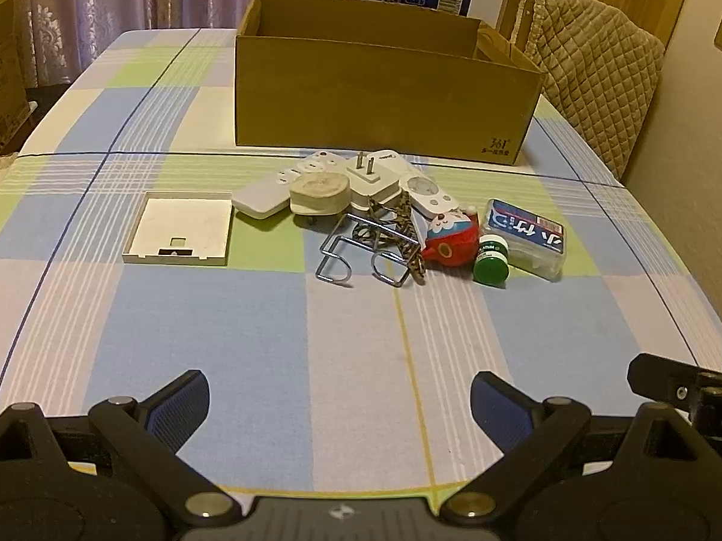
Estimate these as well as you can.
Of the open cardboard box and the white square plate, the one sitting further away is the open cardboard box.
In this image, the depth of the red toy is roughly fourteen inches.
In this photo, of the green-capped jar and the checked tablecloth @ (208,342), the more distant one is the green-capped jar.
